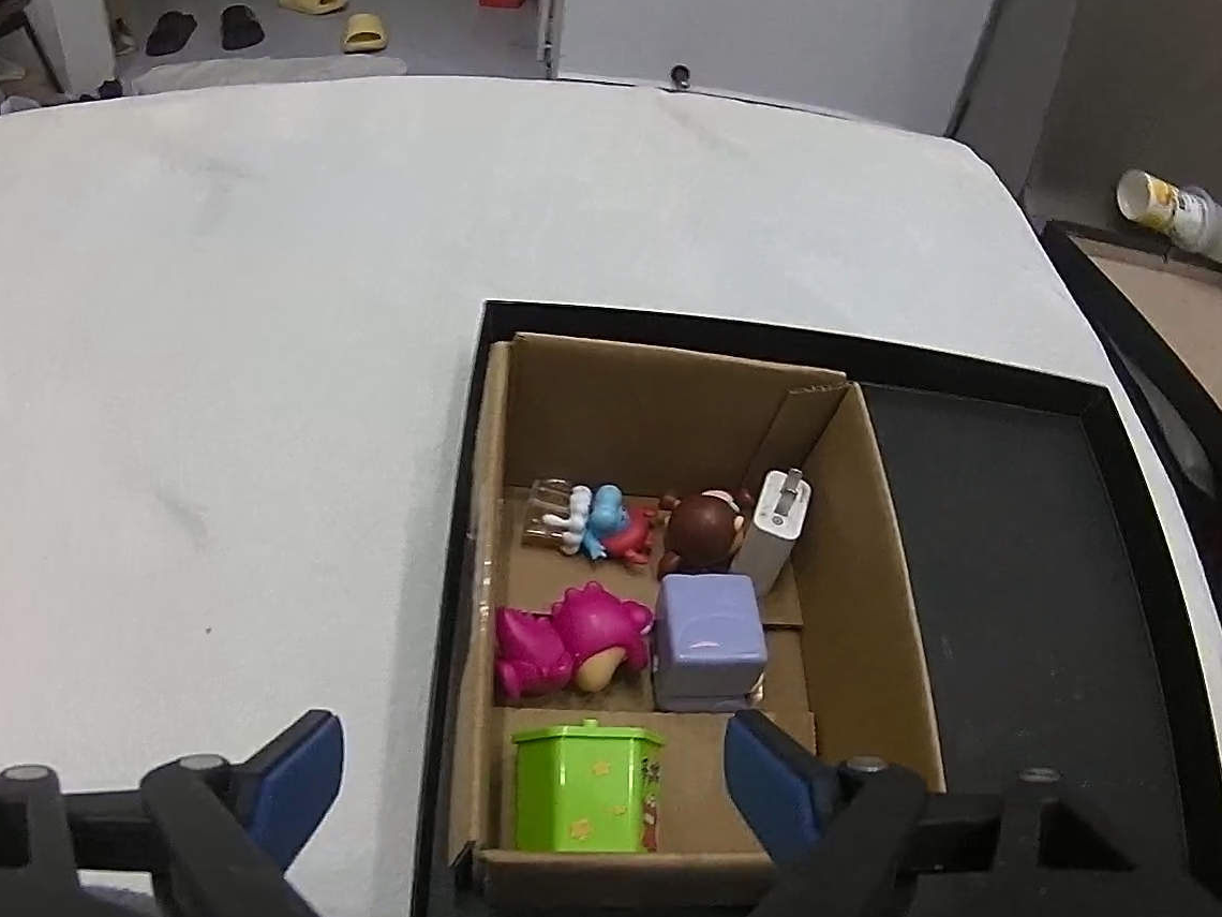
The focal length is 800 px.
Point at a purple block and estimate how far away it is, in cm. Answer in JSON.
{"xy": [708, 614], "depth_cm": 29.9}
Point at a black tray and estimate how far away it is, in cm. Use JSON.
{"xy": [1047, 594], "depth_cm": 36.8}
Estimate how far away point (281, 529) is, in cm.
36.5
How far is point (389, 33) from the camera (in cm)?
166.9
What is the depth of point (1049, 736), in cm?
32.6
